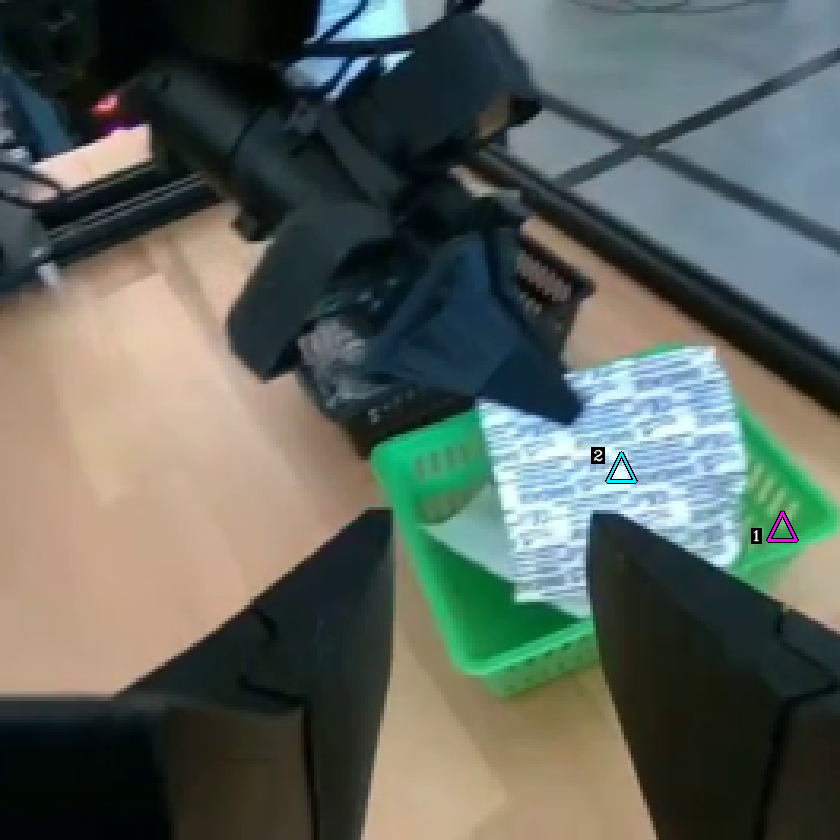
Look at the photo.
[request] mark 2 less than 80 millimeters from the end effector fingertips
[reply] No
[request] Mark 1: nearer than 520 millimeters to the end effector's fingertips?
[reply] Yes
